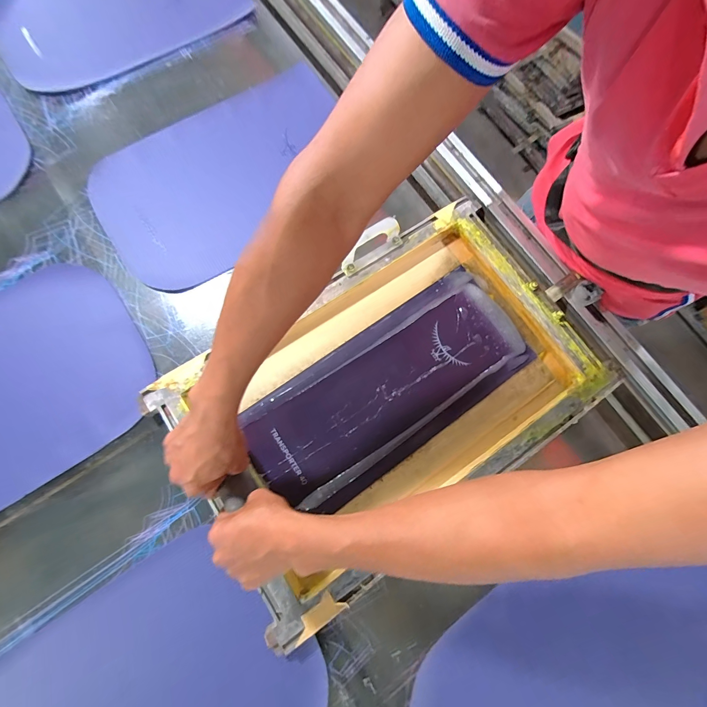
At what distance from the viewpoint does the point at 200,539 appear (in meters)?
0.474

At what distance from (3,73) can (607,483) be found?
1.080m

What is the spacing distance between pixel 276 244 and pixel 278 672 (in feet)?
1.822

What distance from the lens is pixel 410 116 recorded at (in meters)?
0.218

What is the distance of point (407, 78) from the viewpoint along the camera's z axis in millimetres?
203

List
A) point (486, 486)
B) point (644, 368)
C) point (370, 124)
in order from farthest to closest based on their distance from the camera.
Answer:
point (644, 368)
point (486, 486)
point (370, 124)

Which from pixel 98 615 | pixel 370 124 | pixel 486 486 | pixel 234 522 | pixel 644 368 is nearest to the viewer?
pixel 370 124

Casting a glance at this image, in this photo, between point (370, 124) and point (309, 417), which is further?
point (309, 417)

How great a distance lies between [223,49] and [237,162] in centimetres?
20.7

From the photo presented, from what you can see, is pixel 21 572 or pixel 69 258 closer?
pixel 21 572

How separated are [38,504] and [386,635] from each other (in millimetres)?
547

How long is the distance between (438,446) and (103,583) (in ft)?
1.724

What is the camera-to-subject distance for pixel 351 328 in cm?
56.1

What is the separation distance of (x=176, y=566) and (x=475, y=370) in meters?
0.548

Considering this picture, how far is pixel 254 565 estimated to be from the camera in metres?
0.330

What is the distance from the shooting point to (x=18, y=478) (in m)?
0.488

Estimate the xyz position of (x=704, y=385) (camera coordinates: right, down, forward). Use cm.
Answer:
(128.2, 11.7, 117.9)

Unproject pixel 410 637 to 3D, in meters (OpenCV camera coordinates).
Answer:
(0.082, 0.409, 0.466)

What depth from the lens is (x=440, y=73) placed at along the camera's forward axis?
200 mm

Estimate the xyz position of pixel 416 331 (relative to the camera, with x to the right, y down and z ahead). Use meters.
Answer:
(0.111, -0.039, 0.566)

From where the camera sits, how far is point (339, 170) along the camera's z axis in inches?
9.48

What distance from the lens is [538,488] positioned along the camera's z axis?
0.262 m

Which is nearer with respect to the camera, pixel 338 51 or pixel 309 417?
pixel 309 417
